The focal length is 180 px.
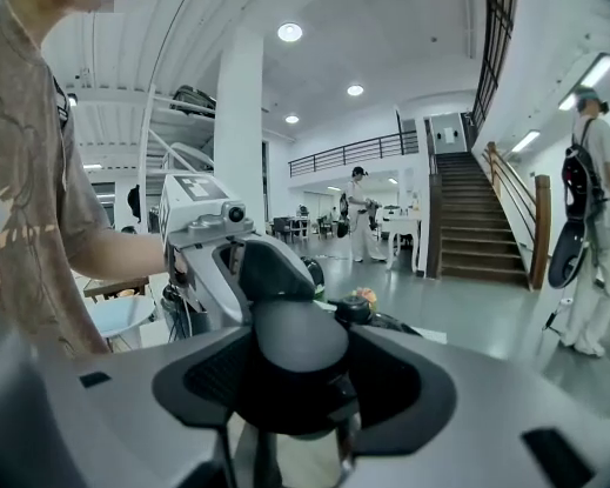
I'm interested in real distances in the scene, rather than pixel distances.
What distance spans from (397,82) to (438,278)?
19.973 ft

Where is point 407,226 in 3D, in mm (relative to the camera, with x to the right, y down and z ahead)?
(1420, -236, 2263)

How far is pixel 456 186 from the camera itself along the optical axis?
305.8cm

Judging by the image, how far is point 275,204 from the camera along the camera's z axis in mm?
7109

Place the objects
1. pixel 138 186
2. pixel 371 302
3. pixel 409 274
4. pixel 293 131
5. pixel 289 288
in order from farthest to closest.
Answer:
1. pixel 293 131
2. pixel 409 274
3. pixel 138 186
4. pixel 371 302
5. pixel 289 288

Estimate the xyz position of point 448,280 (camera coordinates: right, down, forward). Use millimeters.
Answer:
(1790, 468, 1859)

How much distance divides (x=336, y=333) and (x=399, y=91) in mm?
7500

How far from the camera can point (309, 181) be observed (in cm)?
724.5

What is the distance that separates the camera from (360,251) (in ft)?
9.865

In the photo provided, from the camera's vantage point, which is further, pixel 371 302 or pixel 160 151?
pixel 160 151

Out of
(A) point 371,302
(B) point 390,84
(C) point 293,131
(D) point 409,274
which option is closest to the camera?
(A) point 371,302

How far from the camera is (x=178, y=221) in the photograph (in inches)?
6.27

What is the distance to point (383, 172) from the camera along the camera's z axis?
569.7cm

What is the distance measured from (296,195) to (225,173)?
6768mm

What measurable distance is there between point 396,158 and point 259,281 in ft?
22.003

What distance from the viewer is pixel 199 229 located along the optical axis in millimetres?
168

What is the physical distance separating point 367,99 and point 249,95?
21.311 ft

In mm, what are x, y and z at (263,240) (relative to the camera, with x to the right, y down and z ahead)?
(-48, -4, 204)

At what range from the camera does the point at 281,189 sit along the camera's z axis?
7231 mm

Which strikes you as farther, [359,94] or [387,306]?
[359,94]

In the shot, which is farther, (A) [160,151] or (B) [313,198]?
(B) [313,198]

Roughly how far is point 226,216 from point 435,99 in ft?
26.055

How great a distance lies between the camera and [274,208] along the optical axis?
7.094 meters
